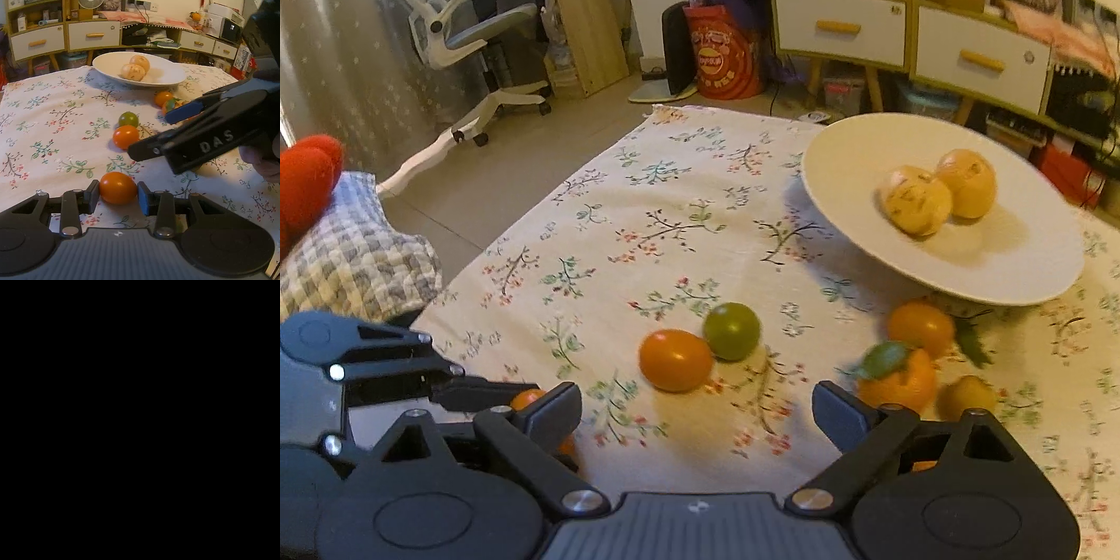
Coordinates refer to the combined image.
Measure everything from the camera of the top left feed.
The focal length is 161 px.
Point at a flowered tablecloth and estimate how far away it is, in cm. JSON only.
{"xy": [47, 129], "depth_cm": 22.3}
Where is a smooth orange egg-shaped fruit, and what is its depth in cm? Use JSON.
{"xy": [118, 187], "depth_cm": 13.7}
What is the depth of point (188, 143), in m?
0.083
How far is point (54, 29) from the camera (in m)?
0.761
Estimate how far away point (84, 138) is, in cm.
21.8
